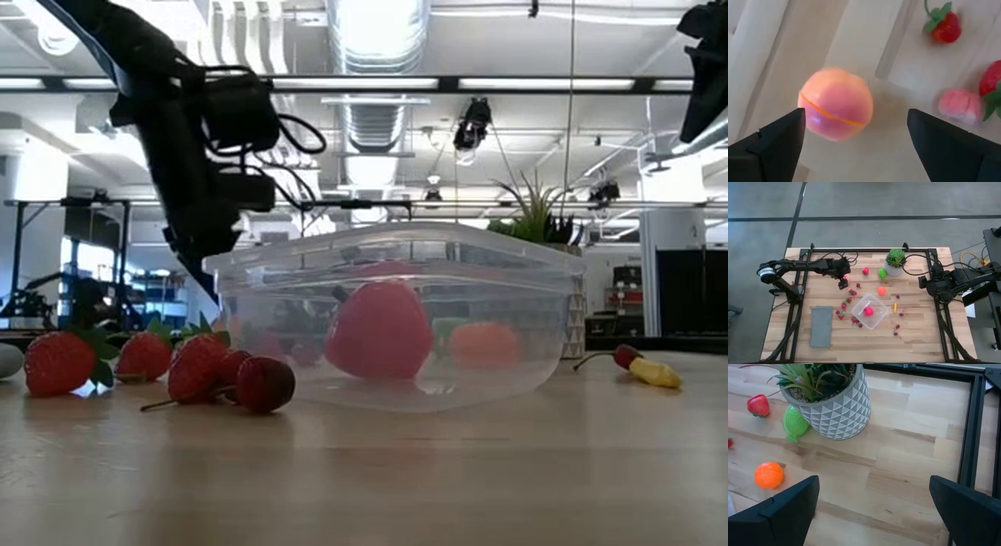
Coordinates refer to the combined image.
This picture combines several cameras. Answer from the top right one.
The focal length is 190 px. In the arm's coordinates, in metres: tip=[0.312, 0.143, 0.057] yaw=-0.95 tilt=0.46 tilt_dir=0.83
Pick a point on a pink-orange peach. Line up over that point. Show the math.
Pink-orange peach: at (835, 103)
Going straight down, the gripper lands at: (857, 114)
Offset right in the image ≈ -0.015 m
Offset up in the image ≈ 0.008 m
Image right, in the arm's axes = (cos(yaw), sin(yaw)) = (cos(-0.95), sin(-0.95)) = (0.582, -0.813)
Image up, in the arm's axes = (-sin(yaw), cos(yaw)) = (0.813, 0.582)
Move = offset right × image right + offset up × image up = -0.015 × (0.582, -0.813) + 0.008 × (0.813, 0.582) = (-0.002, 0.017) m
New position = tip + move = (0.312, 0.143) + (-0.002, 0.017) = (0.310, 0.160) m
Distance to move = √((-0.002)² + 0.017²) = 0.017 m
Lined up to begin with (within 0.02 m)? 0.017 < 0.02, so yes
